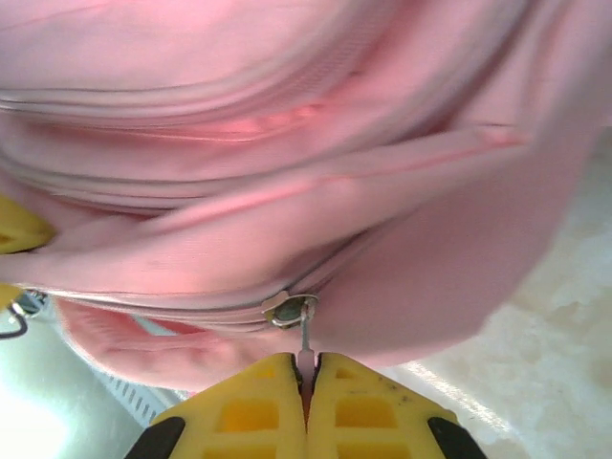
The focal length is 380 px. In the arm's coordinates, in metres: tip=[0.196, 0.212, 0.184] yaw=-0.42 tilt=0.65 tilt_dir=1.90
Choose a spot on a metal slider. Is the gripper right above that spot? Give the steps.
Metal slider: at (290, 310)
Going straight down, the gripper lands at: (426, 287)
Gap right in the image ≈ -0.001 m
Gap up in the image ≈ 0.018 m (as if seen from straight overhead; perspective puts the point's pixel below the landing spot)
Image right, in the arm's axes = (cos(yaw), sin(yaw)) = (cos(-0.42), sin(-0.42)) = (0.913, -0.408)
Image up, in the arm's axes = (-sin(yaw), cos(yaw)) = (0.408, 0.913)
Move = gap right · image right + gap up · image up = -0.001 · (0.913, -0.408) + 0.018 · (0.408, 0.913) = (0.006, 0.017) m
Goal = tip + move = (0.196, 0.212) + (0.006, 0.017) = (0.202, 0.229) m
Length of the move = √(0.006² + 0.017²) = 0.018 m
Lined up (within 0.02 m)? 0.018 < 0.02, so yes
